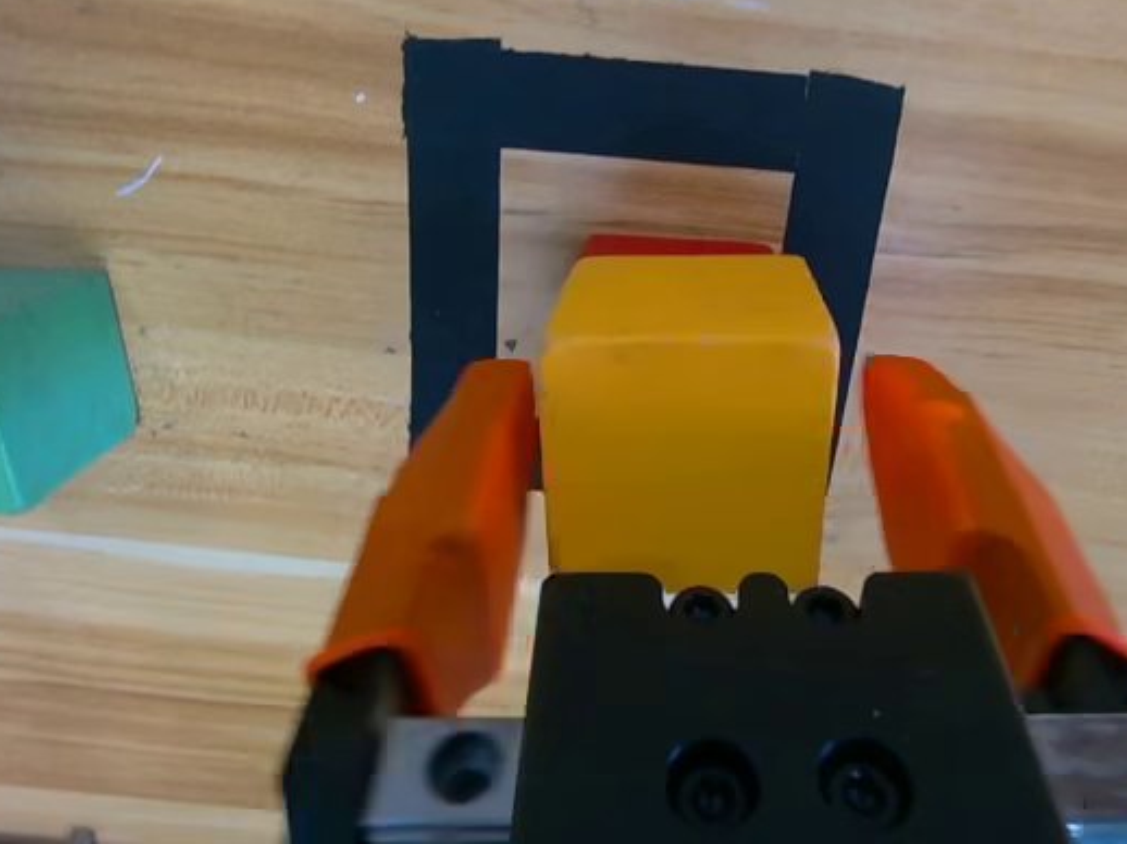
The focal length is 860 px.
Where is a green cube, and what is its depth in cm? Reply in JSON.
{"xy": [53, 403], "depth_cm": 17.6}
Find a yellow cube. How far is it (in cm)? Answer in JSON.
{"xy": [688, 366], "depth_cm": 10.9}
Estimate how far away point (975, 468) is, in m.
0.112
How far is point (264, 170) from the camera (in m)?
0.184
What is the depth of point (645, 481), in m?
0.116
